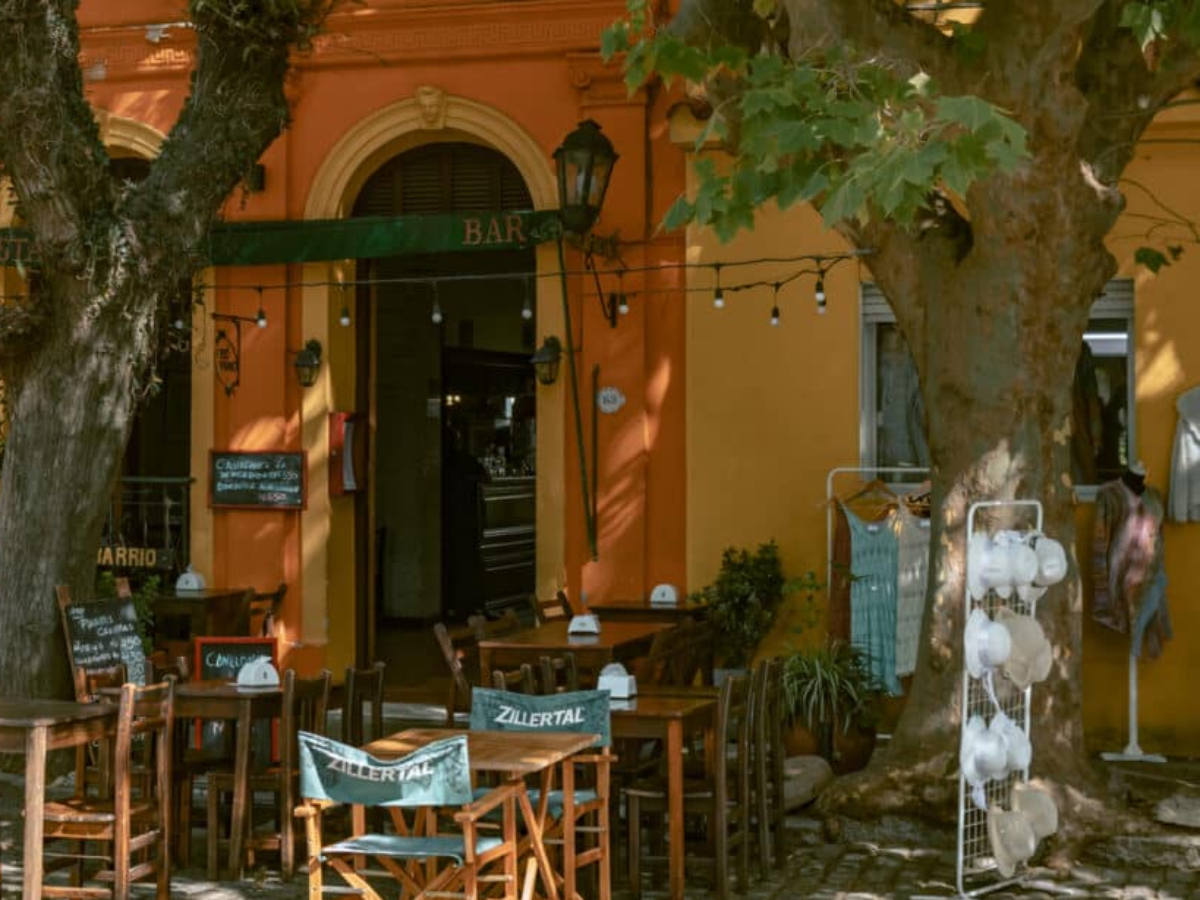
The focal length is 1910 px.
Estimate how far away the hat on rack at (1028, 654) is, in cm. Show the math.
Opposite edges: (1012, 611), (1021, 689)
True size ≈ 33.8 cm
Size in pixels = √((1021 - 1012)² + (689 - 611)²) = 79 px
Depth = focal length · true size / size in pixels = 1910 · 33.8 / 79 = 817.2 cm
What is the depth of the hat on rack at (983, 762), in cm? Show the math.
Opposite edges: (978, 715), (981, 810)
True size ≈ 40.1 cm
Size in pixels = √((981 - 978)² + (810 - 715)²) = 95 px
Depth = focal length · true size / size in pixels = 1910 · 40.1 / 95 = 806.2 cm
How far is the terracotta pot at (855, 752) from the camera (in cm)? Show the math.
Opposite edges: (853, 725), (852, 772)
True size ≈ 26.7 cm
Size in pixels = √((853 - 852)² + (772 - 725)²) = 47 px
Depth = focal length · true size / size in pixels = 1910 · 26.7 / 47 = 1085.0 cm
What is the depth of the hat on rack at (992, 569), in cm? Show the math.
Opposite edges: (980, 531), (980, 599)
True size ≈ 29.5 cm
Size in pixels = 599 - 531 = 68 px
Depth = focal length · true size / size in pixels = 1910 · 29.5 / 68 = 828.6 cm
